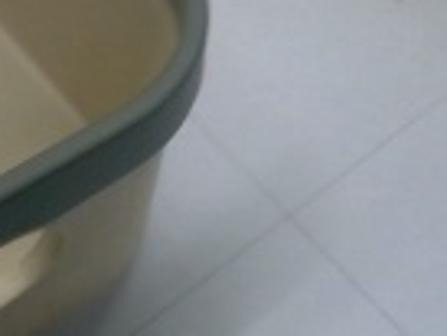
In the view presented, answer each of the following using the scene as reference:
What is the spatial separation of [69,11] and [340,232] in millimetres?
104

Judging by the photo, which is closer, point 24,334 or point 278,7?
point 24,334

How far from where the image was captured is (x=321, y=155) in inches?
9.38

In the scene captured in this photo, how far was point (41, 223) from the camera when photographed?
127mm

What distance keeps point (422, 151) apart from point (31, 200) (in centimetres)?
15.9

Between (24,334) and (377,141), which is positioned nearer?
(24,334)

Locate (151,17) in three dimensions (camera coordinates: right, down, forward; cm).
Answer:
(-1.6, -3.4, 16.5)

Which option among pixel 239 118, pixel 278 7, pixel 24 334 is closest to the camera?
pixel 24 334

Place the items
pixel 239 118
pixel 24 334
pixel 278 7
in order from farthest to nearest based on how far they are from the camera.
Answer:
pixel 278 7, pixel 239 118, pixel 24 334

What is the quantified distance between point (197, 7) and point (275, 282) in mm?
96

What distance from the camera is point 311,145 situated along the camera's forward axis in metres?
0.240

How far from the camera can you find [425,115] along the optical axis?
253mm

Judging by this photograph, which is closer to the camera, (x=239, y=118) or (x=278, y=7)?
(x=239, y=118)

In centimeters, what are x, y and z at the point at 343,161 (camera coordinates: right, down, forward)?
(4.0, -0.2, 23.8)

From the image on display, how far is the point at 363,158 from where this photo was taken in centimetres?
24.0

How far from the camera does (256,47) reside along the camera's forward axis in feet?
0.856

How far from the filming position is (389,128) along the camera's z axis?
0.248 metres

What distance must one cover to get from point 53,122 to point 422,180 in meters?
0.122

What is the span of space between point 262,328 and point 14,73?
0.116 m

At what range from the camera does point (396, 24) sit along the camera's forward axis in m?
0.277

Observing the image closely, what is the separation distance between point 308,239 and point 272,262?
0.014 meters

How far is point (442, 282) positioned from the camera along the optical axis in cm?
21.7

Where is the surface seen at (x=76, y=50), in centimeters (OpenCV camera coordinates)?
(-4.2, -3.3, 20.8)
